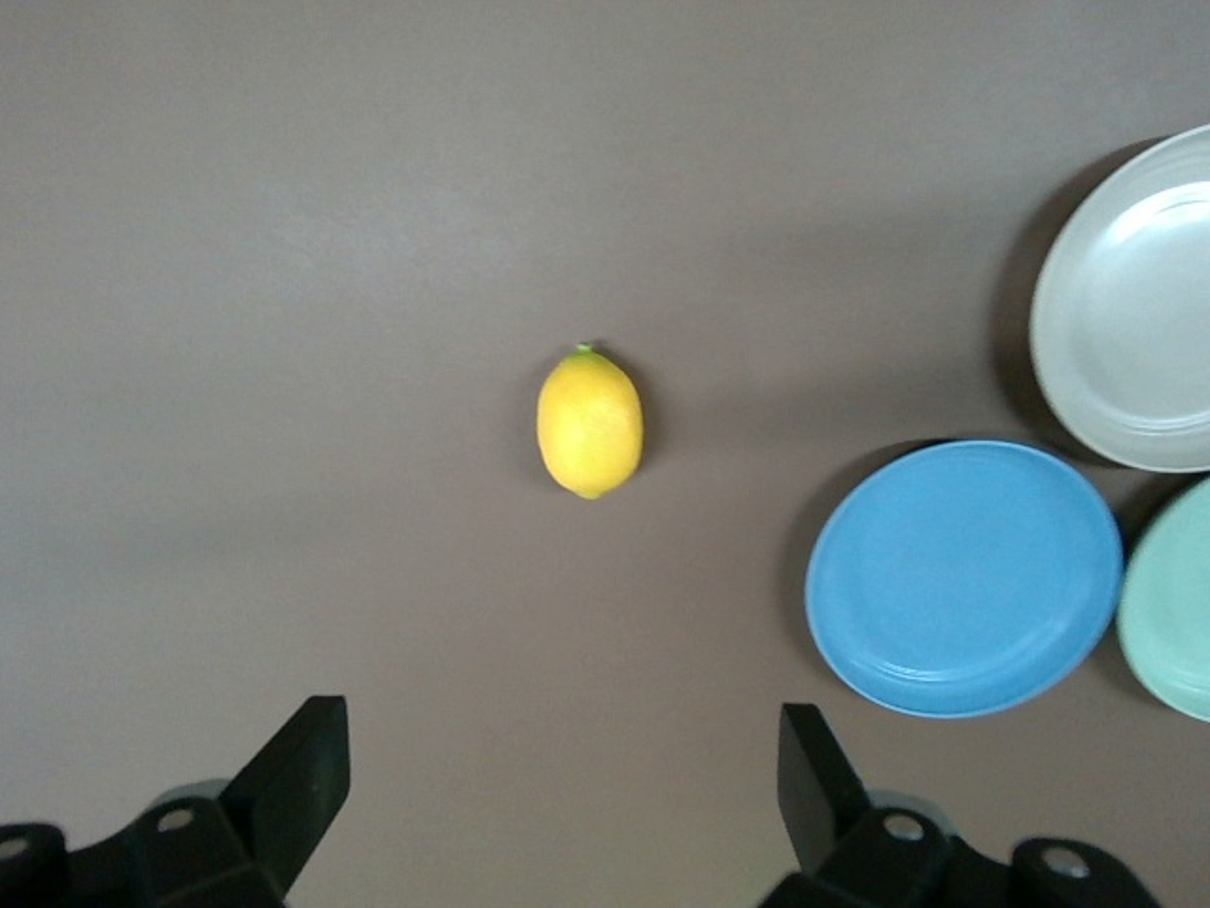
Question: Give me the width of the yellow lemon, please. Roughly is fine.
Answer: approx. 63 millimetres

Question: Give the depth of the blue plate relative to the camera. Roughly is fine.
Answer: approx. 488 millimetres

